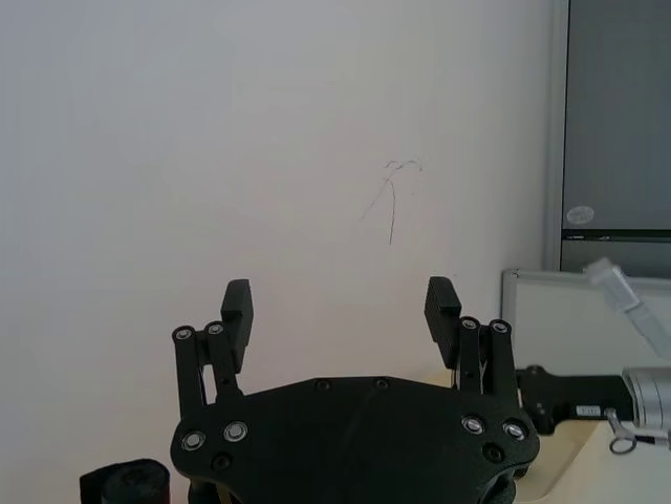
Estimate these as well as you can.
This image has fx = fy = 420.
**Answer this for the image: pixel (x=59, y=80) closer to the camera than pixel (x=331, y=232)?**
yes

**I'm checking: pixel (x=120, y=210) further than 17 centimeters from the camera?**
yes

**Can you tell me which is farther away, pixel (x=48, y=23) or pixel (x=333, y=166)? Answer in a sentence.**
Pixel (x=333, y=166) is further.

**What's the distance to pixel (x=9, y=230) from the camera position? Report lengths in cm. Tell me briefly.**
Somewhere near 34.9 centimeters.

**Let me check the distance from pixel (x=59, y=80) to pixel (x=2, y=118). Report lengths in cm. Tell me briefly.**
Straight line: 5.7 centimeters.

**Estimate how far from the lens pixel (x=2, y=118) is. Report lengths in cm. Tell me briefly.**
Depth: 34.0 centimeters.

